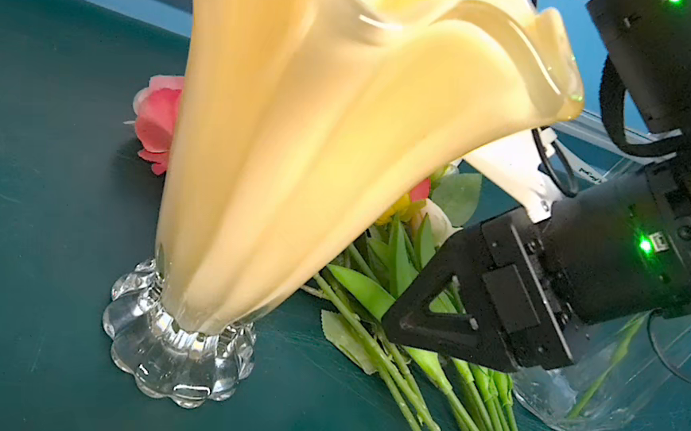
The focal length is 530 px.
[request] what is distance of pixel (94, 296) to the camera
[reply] 0.274m
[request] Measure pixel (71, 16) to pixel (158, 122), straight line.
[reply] 0.162m
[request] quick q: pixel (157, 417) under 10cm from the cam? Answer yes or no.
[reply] no
